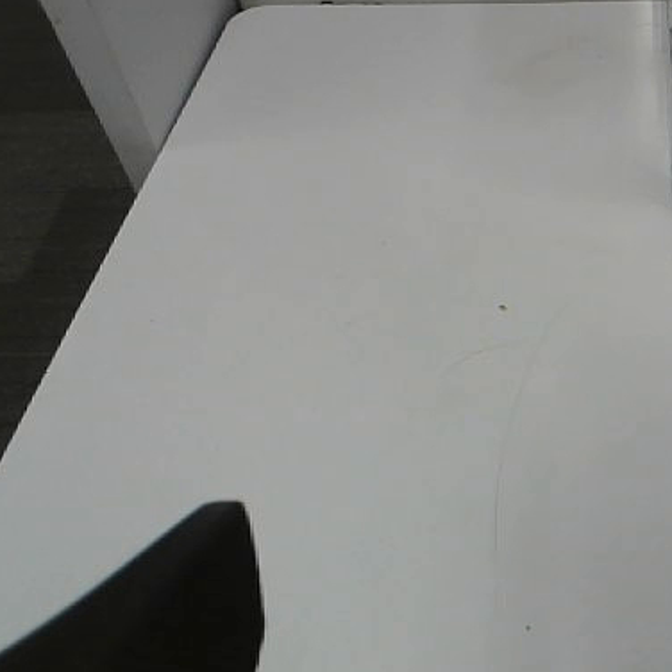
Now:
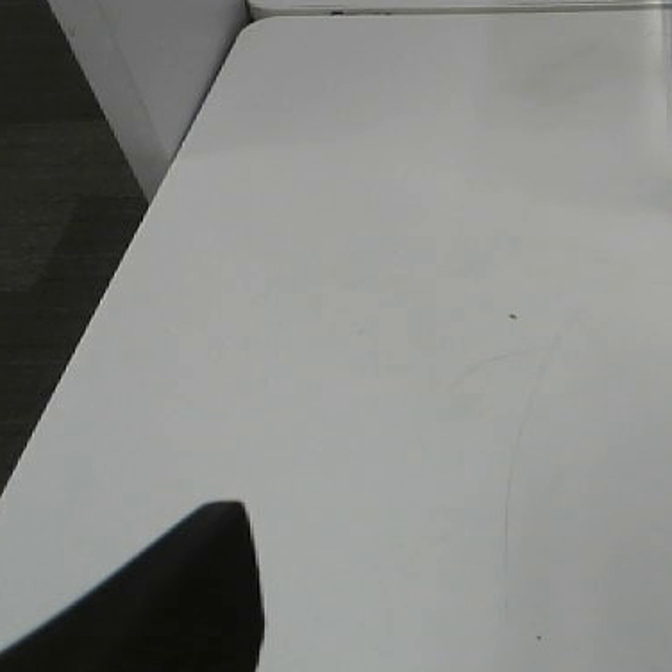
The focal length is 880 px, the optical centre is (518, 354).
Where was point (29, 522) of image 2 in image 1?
[16, 515]
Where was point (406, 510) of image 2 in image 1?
[396, 502]
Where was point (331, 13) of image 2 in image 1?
[321, 2]
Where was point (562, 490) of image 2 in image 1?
[552, 482]
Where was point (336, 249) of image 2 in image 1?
[326, 240]
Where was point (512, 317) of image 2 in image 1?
[501, 307]
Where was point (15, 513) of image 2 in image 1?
[1, 506]
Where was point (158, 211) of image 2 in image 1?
[145, 202]
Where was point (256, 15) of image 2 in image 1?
[245, 4]
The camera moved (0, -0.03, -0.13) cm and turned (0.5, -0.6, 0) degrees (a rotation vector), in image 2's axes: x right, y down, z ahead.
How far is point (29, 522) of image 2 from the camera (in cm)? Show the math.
Match in image 1: (16, 515)
Lens distortion: small
Without the rotation = (16, 515) rotated by (-0.5, 0.6, 0) degrees = (27, 522)
Disparity in x = 27 - 29 = -2 px, too small to triangulate
Depth: about 42.4 cm
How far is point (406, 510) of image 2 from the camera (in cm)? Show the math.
Match in image 1: (396, 502)
Lens distortion: small
Without the rotation = (396, 502) rotated by (-0.5, 0.6, 0) degrees = (405, 510)
Disparity in x = 405 - 406 = -1 px, too small to triangulate
Depth: about 41.6 cm
